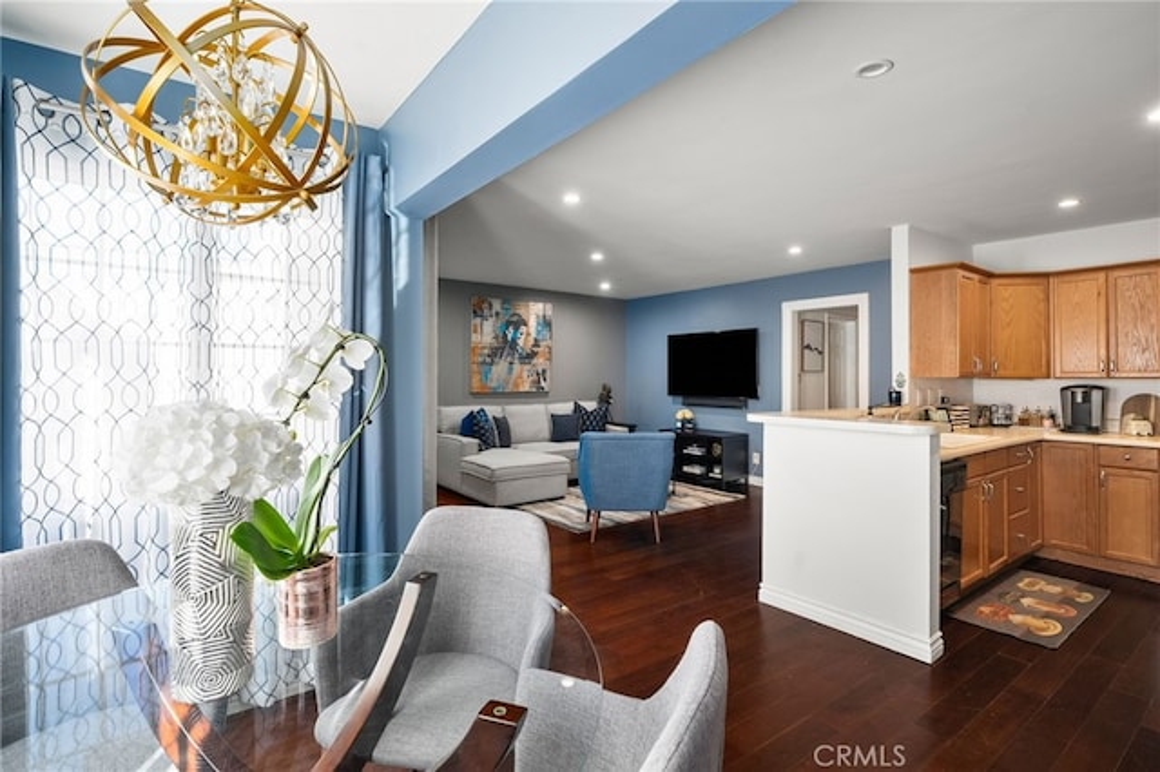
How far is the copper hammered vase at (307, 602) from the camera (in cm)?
122.3
